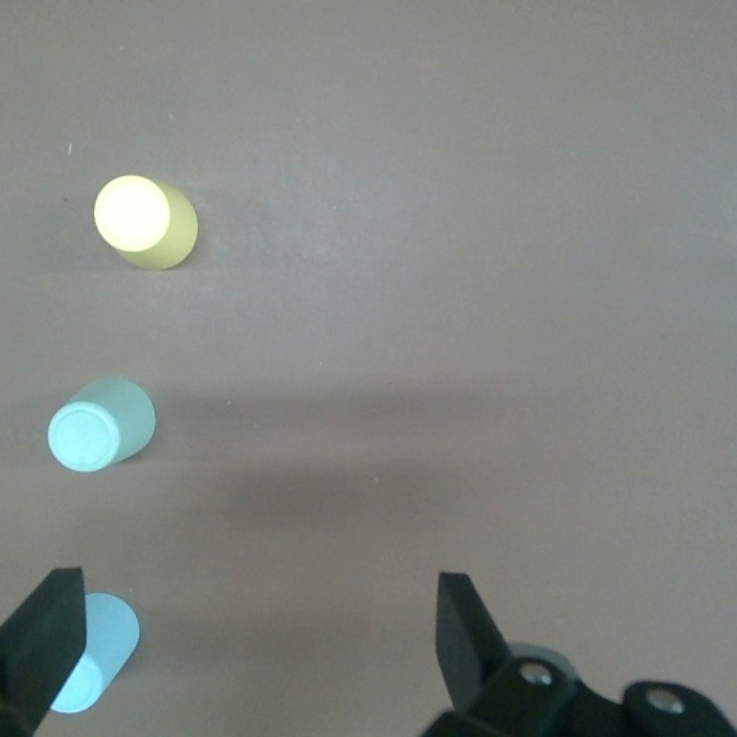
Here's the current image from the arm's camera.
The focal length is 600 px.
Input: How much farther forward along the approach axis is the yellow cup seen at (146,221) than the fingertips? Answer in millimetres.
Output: approx. 298 mm
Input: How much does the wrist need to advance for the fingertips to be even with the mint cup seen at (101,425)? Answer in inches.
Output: approx. 11.7 in
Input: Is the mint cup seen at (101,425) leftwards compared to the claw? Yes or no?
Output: yes
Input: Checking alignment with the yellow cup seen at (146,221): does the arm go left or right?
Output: left
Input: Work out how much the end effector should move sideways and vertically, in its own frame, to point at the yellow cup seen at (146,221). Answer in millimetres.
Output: left by 106 mm, up by 135 mm
